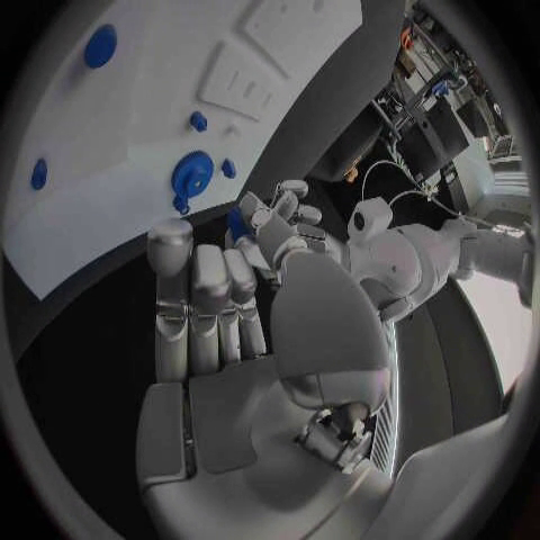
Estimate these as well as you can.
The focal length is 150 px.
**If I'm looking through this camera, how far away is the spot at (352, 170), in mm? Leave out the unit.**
1470

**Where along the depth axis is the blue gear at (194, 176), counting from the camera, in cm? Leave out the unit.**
15.8

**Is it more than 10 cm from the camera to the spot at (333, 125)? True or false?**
True

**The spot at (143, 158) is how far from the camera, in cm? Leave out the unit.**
10.6

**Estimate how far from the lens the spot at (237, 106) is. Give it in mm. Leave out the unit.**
133

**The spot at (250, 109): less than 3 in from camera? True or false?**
False

